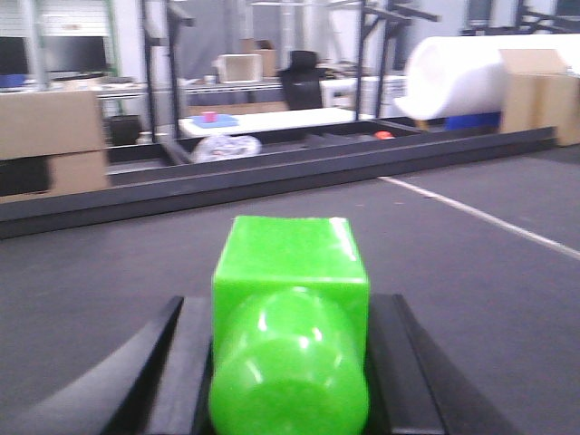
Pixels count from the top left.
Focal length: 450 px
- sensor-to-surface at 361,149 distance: 1500 mm
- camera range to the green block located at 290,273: 105 mm
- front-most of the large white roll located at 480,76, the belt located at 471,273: the belt
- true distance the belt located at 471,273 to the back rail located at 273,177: 528 mm
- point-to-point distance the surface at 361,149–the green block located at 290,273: 1431 mm
